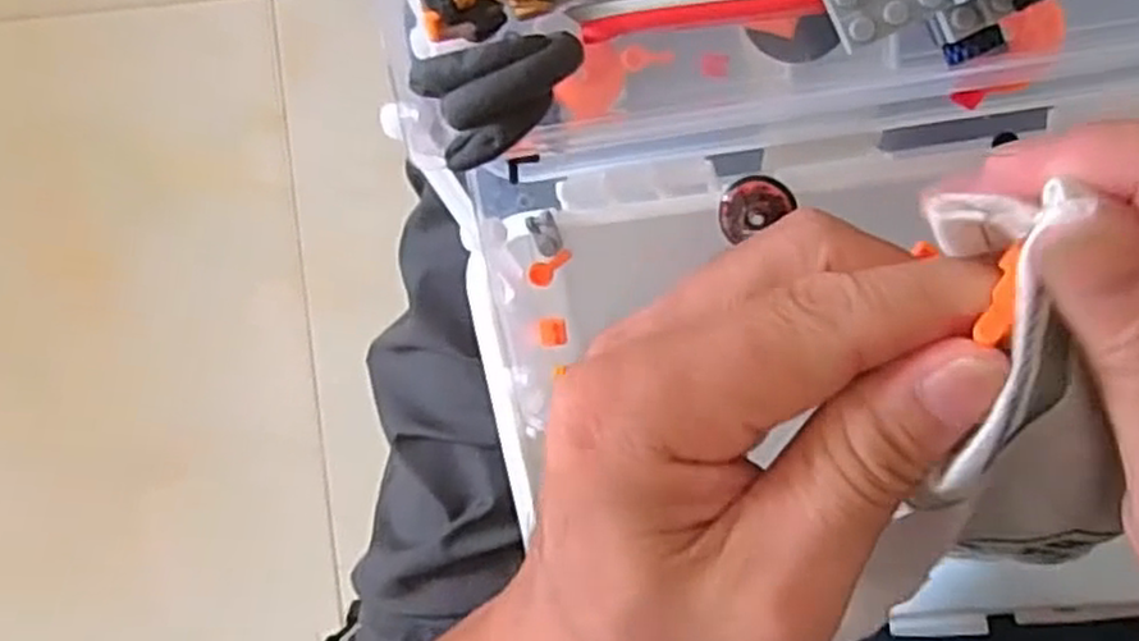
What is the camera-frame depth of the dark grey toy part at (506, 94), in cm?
21.5
